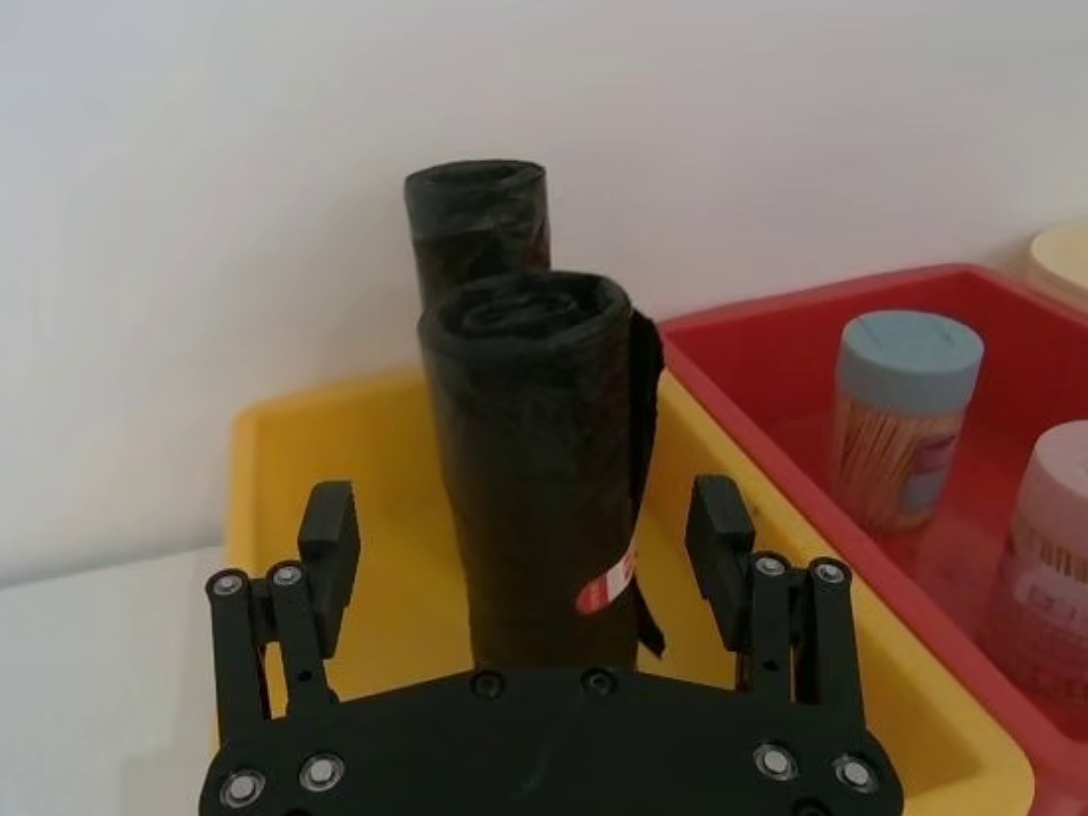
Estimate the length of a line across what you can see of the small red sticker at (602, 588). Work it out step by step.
Actual span ≈ 2.0 cm
Edge pixels: (579, 610), (635, 559)
Span in the image = √((635 - 579)² + (610 - 559)²) = 76 px
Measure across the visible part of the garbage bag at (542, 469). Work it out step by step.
Actual span ≈ 4.8 cm
Edge pixels: (443, 470), (647, 468)
Span in the image = √((647 - 443)² + (470 - 468)²) = 204 px
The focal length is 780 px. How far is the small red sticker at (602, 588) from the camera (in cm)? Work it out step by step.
Depth = focal length × actual span / span in the image = 780 × 2.0 / 76 = 20.5 cm
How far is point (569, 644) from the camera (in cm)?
19.3
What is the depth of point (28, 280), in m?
0.29
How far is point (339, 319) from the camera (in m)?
0.34
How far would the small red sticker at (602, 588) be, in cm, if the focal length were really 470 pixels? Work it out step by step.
Depth = focal length × actual span / span in the image = 470 × 2.0 / 76 = 12.4 cm
